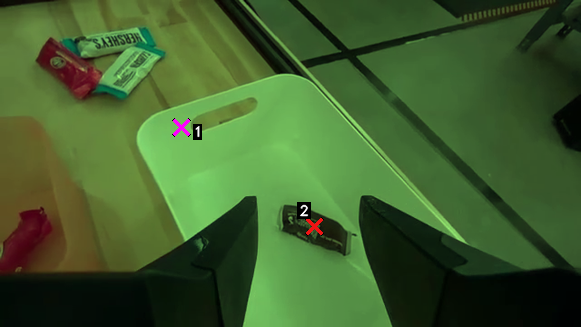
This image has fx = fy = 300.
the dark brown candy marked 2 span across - 2.4 cm
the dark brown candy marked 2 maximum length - 6.1 cm
